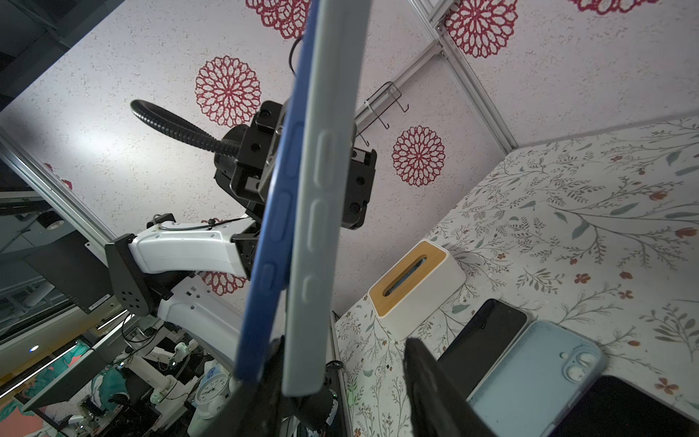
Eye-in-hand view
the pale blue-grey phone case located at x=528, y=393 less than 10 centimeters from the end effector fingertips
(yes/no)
no
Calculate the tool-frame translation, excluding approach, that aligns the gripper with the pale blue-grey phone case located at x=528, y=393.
right by 19.7 centimeters, then down by 19.6 centimeters
